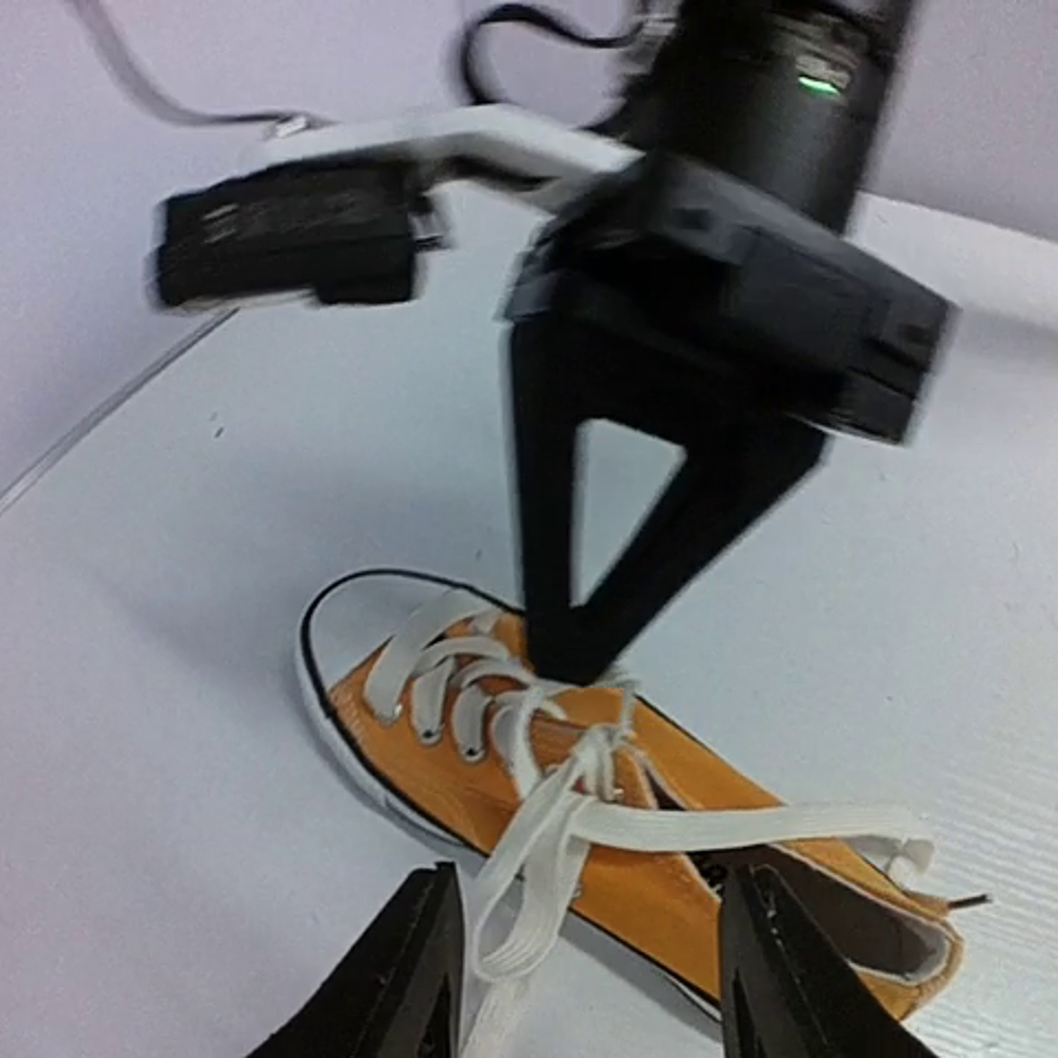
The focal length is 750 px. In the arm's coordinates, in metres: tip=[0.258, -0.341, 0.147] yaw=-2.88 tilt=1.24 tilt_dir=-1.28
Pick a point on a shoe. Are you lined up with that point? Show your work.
Shoe: pixel (587, 799)
Where the gripper would land if lowered straight down: (641, 1021)
Error right in the image ≈ -0.010 m
Error up in the image ≈ 0.046 m
Image right, in the arm's axes = (cos(yaw), sin(yaw)) = (cos(-2.88), sin(-2.88)) = (-0.966, -0.259)
Image up, in the arm's axes = (-sin(yaw), cos(yaw)) = (0.259, -0.966)
Move = error right * image right + error up * image up = -0.010 * (-0.966, -0.259) + 0.046 * (0.259, -0.966) = (0.022, -0.042) m
New position = tip + move = (0.258, -0.341) + (0.022, -0.042) = (0.280, -0.383) m
Length of the move = sqrt(0.022^2 + (-0.042)^2) = 0.047 m
Lined up (within 0.02 m)? 0.047 >= 0.02, so no
